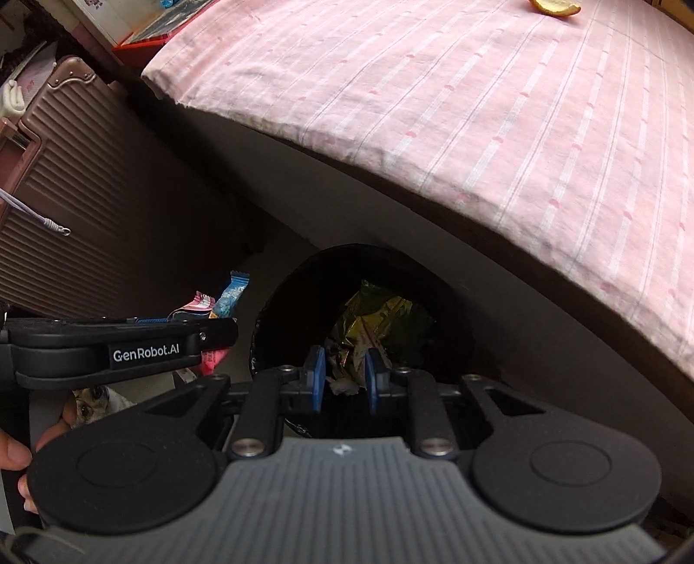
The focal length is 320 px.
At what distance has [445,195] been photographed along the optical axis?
154mm

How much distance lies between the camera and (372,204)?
0.33 m

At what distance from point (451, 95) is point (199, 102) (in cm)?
21.9

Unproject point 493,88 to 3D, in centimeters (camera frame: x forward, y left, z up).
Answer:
(16.6, -9.6, 12.2)

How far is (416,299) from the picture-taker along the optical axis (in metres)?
0.46

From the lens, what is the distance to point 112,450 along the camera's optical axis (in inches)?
1.80

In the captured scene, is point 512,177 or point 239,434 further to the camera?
point 512,177

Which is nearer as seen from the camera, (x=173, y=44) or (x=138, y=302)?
(x=173, y=44)

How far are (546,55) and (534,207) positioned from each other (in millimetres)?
148

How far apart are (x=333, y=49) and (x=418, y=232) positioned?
192 millimetres

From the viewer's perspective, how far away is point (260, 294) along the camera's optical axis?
895mm

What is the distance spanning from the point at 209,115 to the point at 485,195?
0.24 meters

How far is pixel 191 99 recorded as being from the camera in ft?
0.83

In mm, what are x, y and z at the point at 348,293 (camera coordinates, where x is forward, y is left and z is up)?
(501, -7, -22)

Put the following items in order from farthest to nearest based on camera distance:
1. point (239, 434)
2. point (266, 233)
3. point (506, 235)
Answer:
point (266, 233)
point (506, 235)
point (239, 434)

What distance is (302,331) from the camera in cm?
50.3

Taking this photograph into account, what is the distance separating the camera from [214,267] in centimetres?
85.8

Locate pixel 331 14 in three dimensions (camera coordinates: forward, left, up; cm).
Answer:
(24.1, 1.3, 26.1)

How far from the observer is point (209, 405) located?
0.07 metres

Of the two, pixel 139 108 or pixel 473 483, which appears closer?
pixel 473 483

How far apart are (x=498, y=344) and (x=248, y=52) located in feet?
1.60

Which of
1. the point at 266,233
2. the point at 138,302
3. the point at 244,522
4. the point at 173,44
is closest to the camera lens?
the point at 244,522

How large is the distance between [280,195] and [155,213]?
292mm
